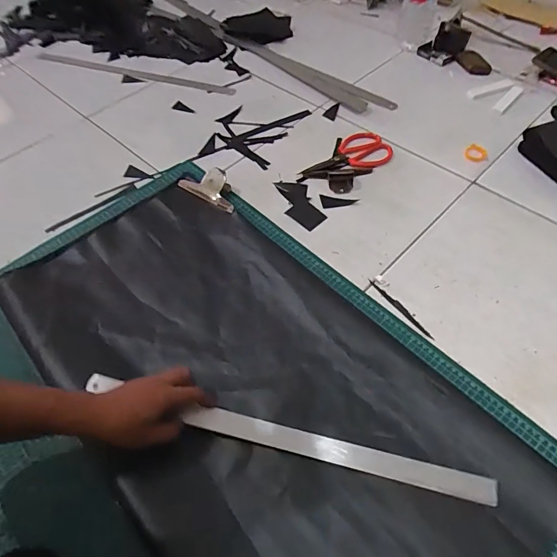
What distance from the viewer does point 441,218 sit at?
755 mm

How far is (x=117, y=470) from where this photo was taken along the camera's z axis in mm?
504

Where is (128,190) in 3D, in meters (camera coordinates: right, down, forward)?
(-0.312, -0.182, 0.842)

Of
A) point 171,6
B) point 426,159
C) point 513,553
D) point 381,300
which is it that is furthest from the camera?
point 171,6

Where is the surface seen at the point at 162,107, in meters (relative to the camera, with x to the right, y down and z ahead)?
(-0.287, -0.423, 1.003)

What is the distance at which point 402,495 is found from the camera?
1.600 ft

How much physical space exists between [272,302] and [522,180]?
1.831 ft

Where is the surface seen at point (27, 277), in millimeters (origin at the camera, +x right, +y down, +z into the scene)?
(-423, -2, 685)

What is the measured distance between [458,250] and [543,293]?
0.143 metres

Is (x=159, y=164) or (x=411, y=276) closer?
(x=411, y=276)

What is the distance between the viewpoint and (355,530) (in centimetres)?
46.9

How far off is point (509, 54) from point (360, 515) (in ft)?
3.995

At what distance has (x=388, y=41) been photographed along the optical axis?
3.751 feet

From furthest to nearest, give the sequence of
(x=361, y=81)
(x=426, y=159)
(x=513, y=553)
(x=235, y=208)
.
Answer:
(x=361, y=81)
(x=426, y=159)
(x=235, y=208)
(x=513, y=553)

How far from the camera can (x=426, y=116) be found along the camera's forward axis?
955 millimetres

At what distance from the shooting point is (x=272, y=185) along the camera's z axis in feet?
2.723

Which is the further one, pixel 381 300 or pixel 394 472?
pixel 381 300

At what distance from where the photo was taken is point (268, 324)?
2.042ft

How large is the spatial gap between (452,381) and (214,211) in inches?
19.62

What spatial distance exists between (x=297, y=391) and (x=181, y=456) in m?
0.171

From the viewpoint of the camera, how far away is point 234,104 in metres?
1.009

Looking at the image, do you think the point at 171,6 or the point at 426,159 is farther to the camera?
the point at 171,6

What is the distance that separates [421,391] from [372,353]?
0.081m
